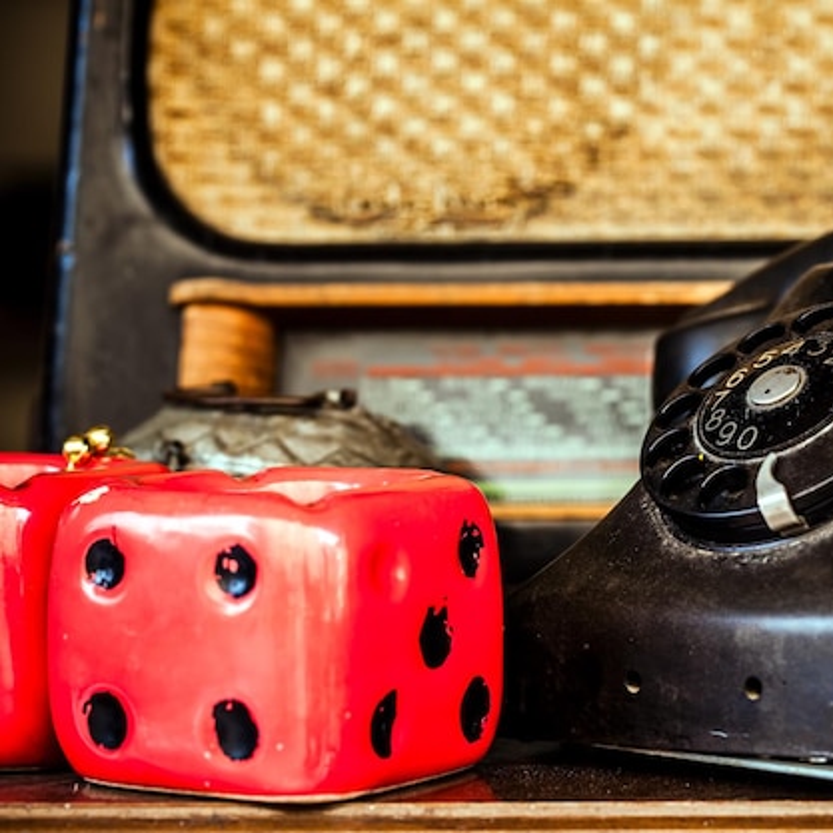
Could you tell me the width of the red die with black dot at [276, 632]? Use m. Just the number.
0.072
